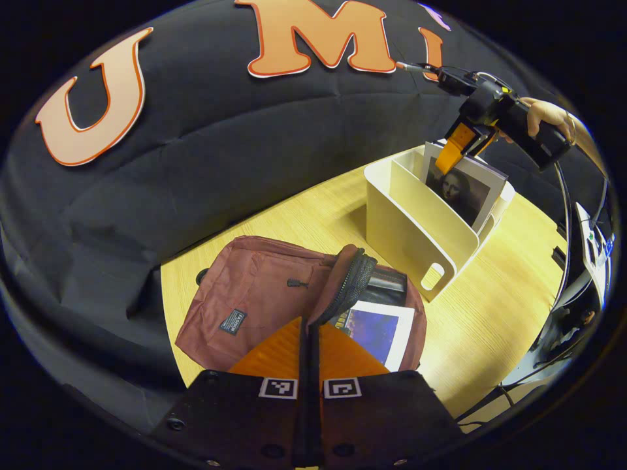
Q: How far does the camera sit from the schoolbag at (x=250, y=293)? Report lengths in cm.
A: around 32.8 centimetres
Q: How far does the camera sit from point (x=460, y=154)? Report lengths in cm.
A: around 24.4 centimetres
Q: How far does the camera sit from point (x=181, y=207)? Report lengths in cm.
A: around 38.3 centimetres
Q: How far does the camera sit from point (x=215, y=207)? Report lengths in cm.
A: around 43.9 centimetres
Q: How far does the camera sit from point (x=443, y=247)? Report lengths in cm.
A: around 36.5 centimetres
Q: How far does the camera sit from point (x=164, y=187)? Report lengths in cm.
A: around 32.3 centimetres
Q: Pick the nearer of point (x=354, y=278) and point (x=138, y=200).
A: point (x=354, y=278)
